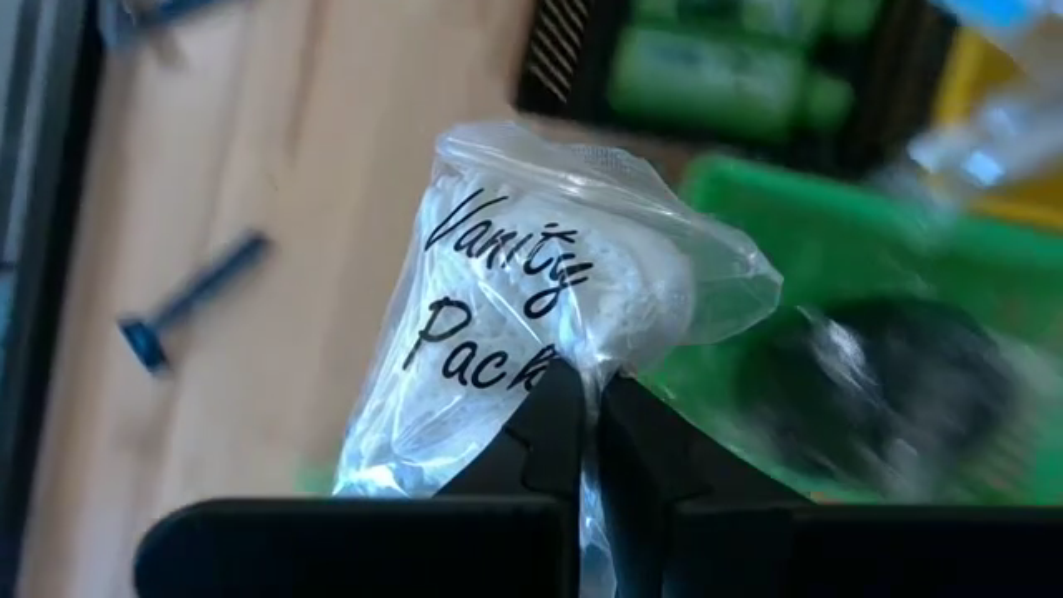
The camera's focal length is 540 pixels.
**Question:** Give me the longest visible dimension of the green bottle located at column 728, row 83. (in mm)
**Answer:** In real life, the green bottle located at column 728, row 83 is about 102 millimeters long.

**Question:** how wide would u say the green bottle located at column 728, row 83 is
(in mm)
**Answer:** For the green bottle located at column 728, row 83, the width is 41 millimeters.

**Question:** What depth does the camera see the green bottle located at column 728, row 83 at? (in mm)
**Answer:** The image puts the green bottle located at column 728, row 83 at a depth of 227 millimeters.

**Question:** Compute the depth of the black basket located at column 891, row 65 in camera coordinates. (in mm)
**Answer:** The distance between the lens and the black basket located at column 891, row 65 is 218 millimeters.

